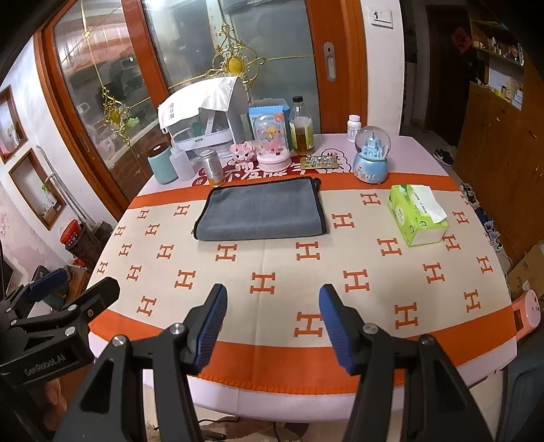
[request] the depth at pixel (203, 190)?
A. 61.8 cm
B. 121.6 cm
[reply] A
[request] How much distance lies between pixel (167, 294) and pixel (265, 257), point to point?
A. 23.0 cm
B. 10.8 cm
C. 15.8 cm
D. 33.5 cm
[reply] A
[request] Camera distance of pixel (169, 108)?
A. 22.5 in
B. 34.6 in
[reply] A
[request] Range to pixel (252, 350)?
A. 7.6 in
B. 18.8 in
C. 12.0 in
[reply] C
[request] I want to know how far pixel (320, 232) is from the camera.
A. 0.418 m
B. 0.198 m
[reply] A
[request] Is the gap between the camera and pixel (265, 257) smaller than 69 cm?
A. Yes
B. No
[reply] A
